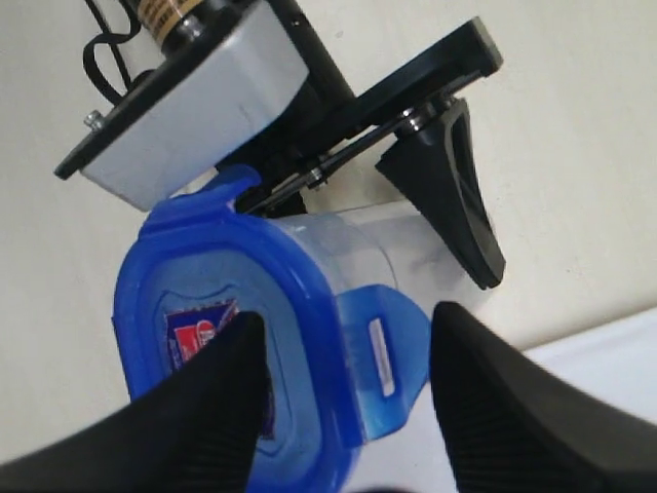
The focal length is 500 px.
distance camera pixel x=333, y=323 Looks like 4.7 inches.
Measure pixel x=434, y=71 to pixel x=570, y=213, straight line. Best guess: 6.2 inches.
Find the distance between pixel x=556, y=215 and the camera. Its depth is about 11.1 inches.
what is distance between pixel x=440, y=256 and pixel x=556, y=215 It comes to 2.7 inches.
